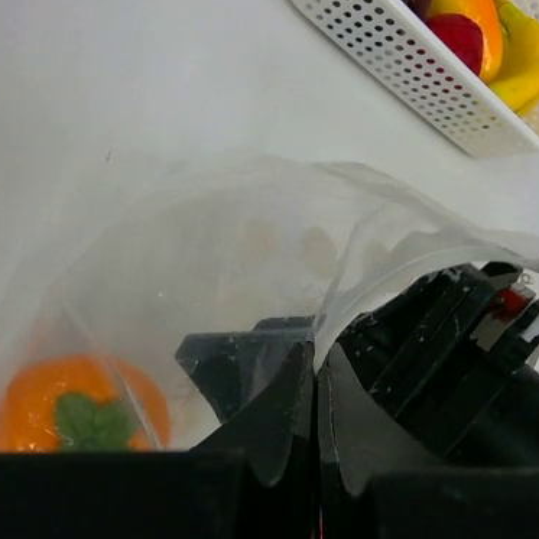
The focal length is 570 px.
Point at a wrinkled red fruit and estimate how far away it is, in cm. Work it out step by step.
Location: (457, 31)
Opposite edges: (440, 14), (481, 55)
Size in the image = √((481 - 440)² + (55 - 14)²) = 58 px
Real size ≈ 4.8 cm
Distance = focal length × real size / size in the image = 570 × 4.8 / 58 = 47.2 cm
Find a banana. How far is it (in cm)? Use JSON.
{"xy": [528, 68], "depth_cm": 51.6}
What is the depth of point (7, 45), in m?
0.29
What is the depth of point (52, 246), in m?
0.30
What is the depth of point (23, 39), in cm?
30.0
